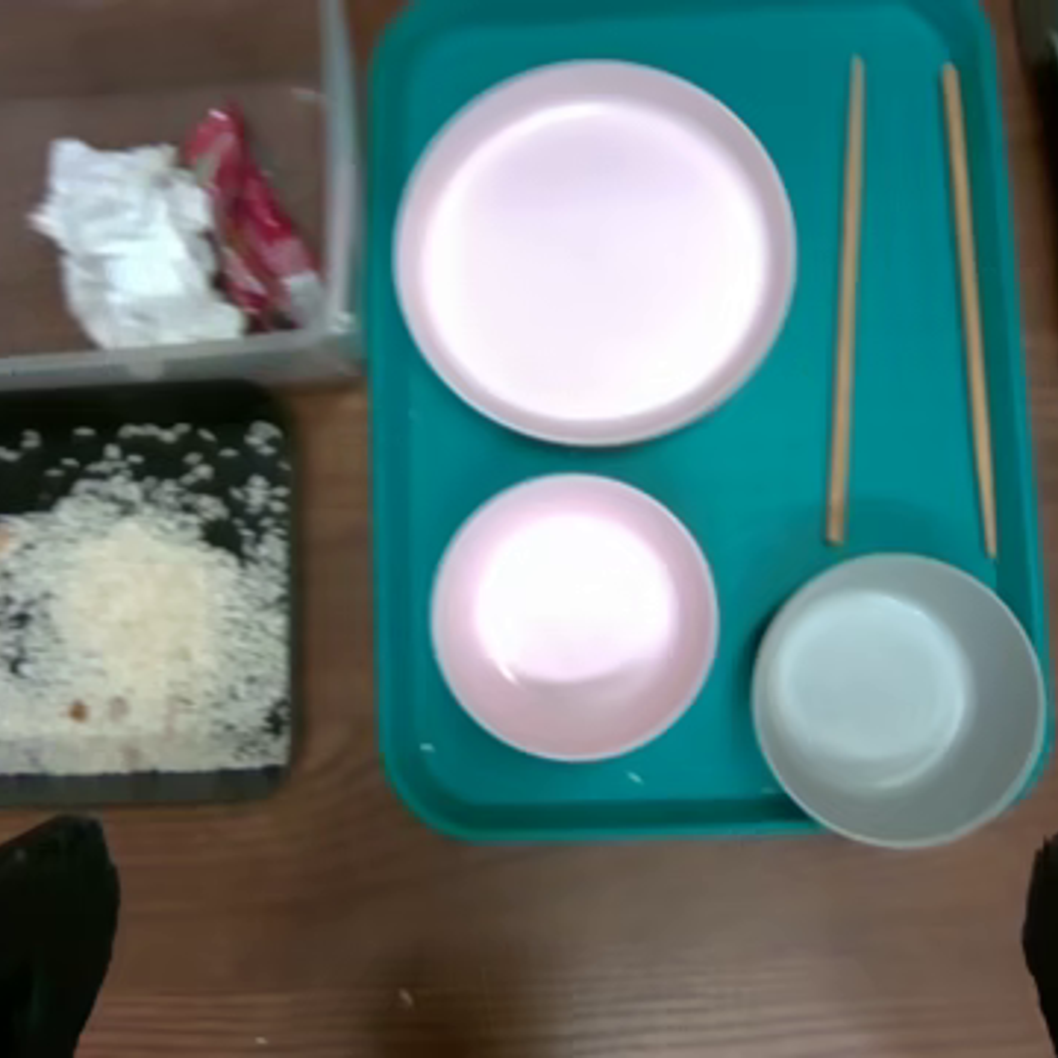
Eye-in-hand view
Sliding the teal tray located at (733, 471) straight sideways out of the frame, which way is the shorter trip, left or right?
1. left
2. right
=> 2
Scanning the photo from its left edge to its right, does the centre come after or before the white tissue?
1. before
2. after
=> 2
